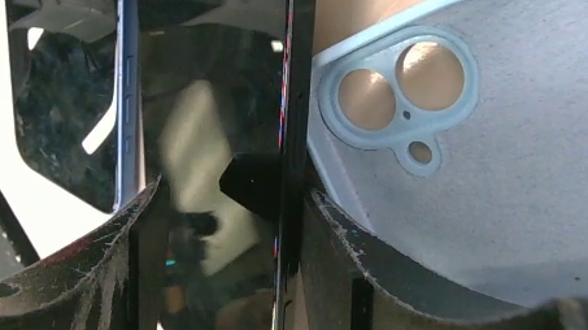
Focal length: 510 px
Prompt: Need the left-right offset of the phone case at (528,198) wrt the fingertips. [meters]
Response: That's 0.065 m to the right.

